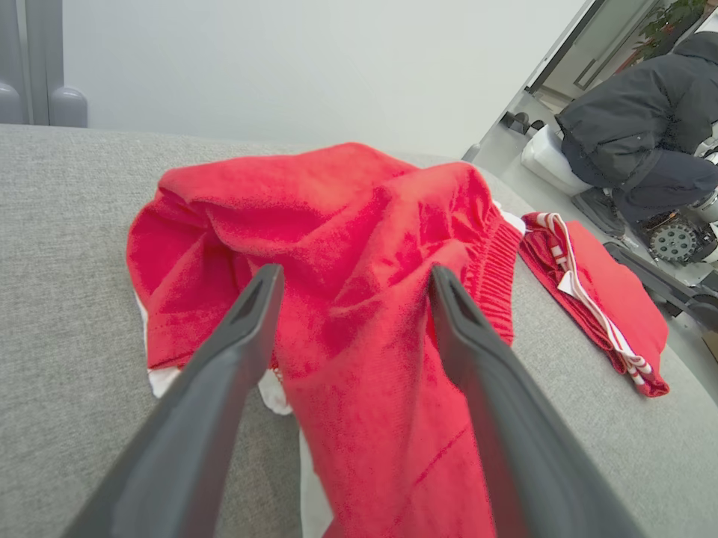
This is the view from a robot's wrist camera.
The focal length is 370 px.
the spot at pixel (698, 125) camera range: 55.3 inches
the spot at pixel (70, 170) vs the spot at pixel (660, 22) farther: the spot at pixel (660, 22)
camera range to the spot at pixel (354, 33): 22.3 inches
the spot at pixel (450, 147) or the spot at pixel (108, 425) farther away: the spot at pixel (450, 147)
